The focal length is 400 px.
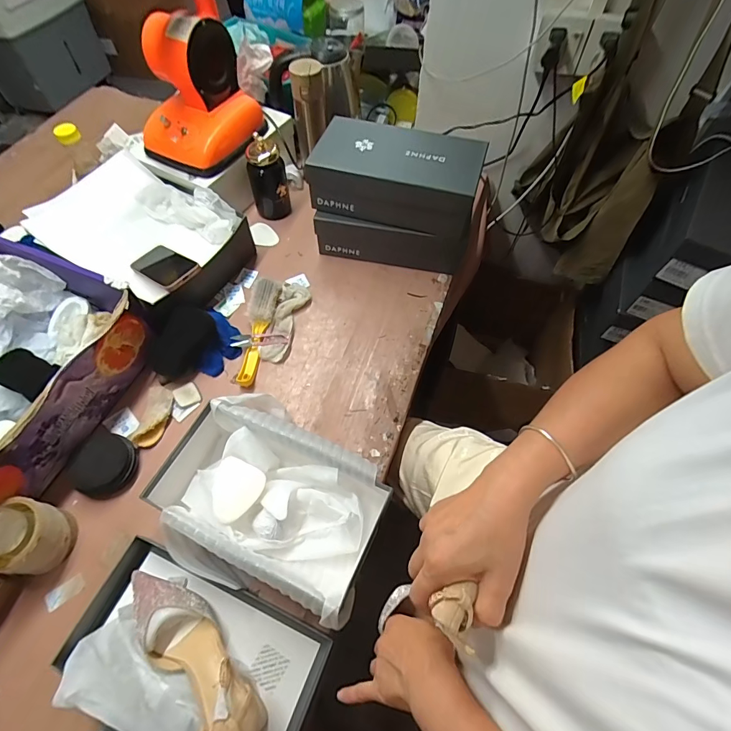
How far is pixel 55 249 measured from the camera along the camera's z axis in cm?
71.7

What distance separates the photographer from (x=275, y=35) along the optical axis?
104.3 centimetres

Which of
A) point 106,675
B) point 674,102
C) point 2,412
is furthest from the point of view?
point 674,102

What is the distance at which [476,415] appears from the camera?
1.16m

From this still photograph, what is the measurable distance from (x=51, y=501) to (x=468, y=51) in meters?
0.98

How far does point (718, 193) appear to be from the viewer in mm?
705

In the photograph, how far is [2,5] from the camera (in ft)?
5.70

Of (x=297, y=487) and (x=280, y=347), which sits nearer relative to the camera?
(x=297, y=487)

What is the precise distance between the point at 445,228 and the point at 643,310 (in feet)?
1.39

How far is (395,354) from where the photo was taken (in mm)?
722

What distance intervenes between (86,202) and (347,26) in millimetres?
874

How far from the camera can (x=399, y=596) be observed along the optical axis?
0.45 meters

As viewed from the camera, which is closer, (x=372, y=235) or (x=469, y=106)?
(x=372, y=235)

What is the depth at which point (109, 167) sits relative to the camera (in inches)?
30.74

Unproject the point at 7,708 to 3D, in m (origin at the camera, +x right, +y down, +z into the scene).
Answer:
(-0.436, 0.417, 0.475)

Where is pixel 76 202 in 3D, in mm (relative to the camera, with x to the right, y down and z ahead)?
(-544, -306, 749)

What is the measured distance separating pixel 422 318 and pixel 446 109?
49.4 cm

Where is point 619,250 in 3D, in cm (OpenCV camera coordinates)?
(55.3, -25.0, 88.5)

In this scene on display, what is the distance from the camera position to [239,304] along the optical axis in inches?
30.62

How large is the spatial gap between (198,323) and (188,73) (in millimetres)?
443

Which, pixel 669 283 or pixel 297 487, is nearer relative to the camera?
pixel 297 487

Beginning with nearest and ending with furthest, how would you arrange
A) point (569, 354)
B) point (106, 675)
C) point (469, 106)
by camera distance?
point (106, 675) → point (469, 106) → point (569, 354)

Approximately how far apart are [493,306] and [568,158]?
1.558 ft
